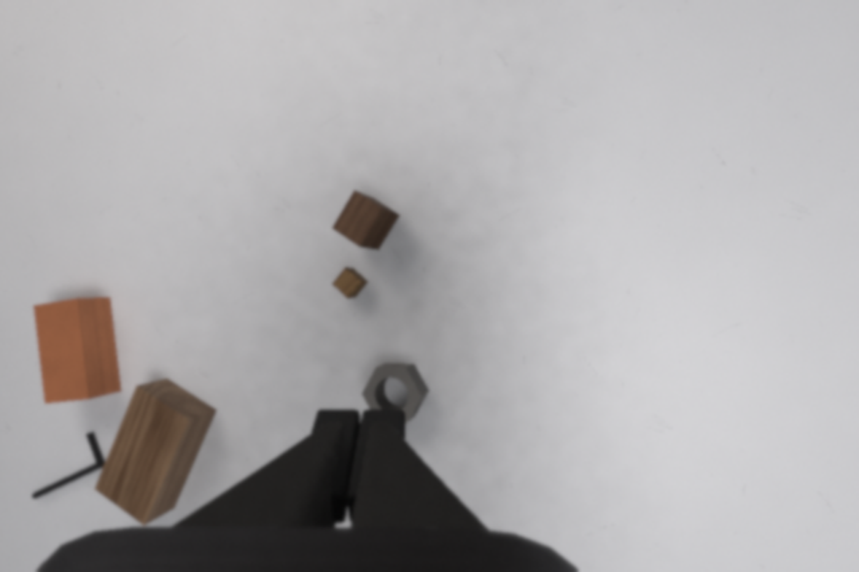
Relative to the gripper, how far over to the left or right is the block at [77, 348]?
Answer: Left 0.268 m.
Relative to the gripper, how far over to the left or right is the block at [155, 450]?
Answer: Left 0.195 m.
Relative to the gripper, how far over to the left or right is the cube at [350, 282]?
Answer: Left 0.040 m.
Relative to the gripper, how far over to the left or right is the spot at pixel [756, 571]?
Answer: Right 0.219 m.
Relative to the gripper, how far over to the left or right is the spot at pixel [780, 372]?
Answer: Right 0.231 m.
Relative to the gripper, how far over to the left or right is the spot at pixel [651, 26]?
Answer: Right 0.159 m.
